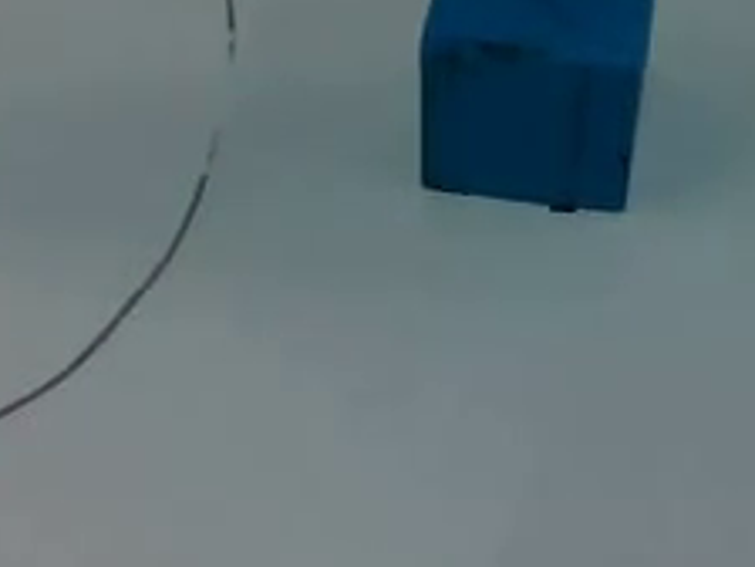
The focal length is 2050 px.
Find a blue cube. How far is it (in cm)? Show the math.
Position in the image: (540, 52)
Opposite edges: (424, 42), (645, 68)
Size in pixels = sqrt((645 - 424)**2 + (68 - 42)**2) = 223 px
True size ~ 4.9 cm
Depth = focal length * true size / size in pixels = 2050 * 4.9 / 223 = 45.0 cm
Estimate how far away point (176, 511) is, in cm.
43.2
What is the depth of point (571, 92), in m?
0.457
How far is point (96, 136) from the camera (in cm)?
50.0
